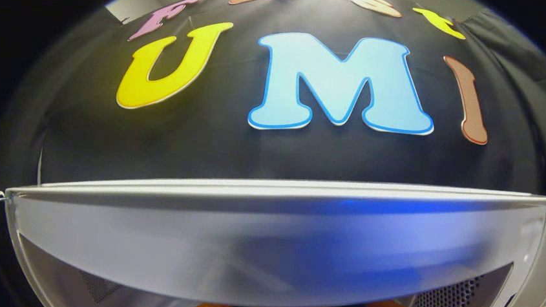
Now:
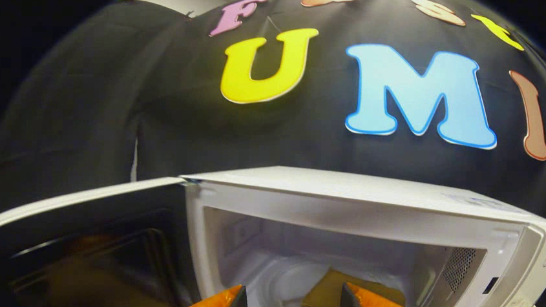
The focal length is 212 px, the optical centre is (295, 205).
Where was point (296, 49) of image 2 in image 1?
[203, 43]
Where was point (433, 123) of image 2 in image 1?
[357, 110]
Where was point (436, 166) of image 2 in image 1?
[364, 159]
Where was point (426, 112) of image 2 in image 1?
[347, 98]
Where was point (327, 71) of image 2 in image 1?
[235, 64]
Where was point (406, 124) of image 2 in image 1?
[324, 113]
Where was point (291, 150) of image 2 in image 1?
[184, 158]
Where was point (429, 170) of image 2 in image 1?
[356, 166]
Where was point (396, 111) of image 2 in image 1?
[311, 99]
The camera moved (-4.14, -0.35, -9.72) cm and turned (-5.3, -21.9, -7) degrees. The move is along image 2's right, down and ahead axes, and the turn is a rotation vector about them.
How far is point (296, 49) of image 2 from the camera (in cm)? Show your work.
In image 1: (203, 43)
Lens distortion: too large to triangulate
Depth by eye ≈ 42.0 cm
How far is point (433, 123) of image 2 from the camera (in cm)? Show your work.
In image 1: (357, 110)
Lens distortion: too large to triangulate
Depth by eye ≈ 34.6 cm
